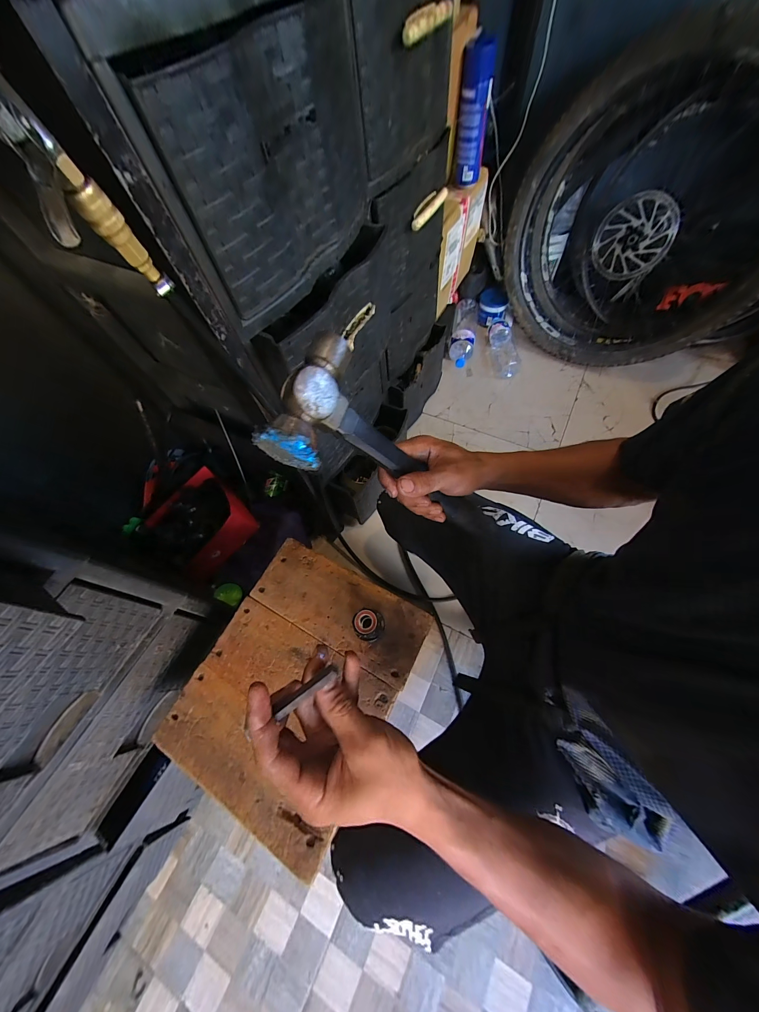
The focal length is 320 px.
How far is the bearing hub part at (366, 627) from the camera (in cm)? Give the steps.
Edges: (368, 608), (368, 642)
Physical span: about 4.3 cm
Span in pixels = 642 - 608 = 34 px
Depth = focal length * physical span / span in pixels = 320 * 4.3 / 34 = 40.5 cm
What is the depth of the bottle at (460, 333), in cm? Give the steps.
Edges: (470, 299), (458, 367)
Physical span: about 26.4 cm
Span in pixels = sqrt((470 - 458)^2 + (367 - 299)^2) = 69 px
Depth = focal length * physical span / span in pixels = 320 * 26.4 / 69 = 122.4 cm
